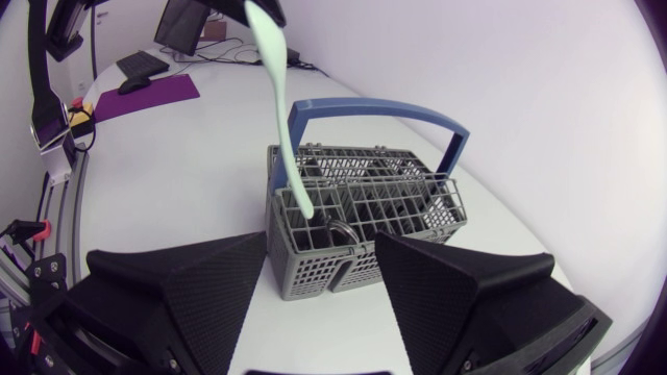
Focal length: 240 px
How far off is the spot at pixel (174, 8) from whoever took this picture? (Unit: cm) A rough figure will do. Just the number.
80
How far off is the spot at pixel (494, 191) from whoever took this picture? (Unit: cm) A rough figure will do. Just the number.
56
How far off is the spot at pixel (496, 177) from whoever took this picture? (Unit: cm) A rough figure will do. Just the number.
55
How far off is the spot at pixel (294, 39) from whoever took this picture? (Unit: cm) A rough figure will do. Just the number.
108
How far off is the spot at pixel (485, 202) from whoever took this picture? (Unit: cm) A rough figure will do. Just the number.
51
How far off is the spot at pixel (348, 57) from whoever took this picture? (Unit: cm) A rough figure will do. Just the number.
86
